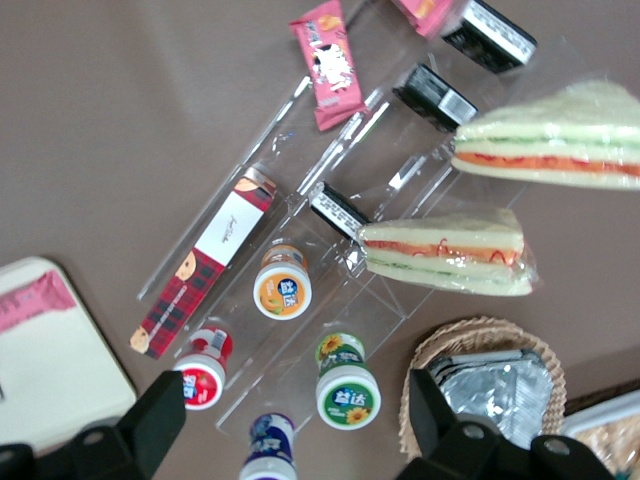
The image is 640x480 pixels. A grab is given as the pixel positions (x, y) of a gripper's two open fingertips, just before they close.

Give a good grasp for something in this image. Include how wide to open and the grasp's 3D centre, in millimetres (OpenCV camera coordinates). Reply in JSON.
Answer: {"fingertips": [[181, 249], [228, 278]], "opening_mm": 62, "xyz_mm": [-138, 27, 445]}

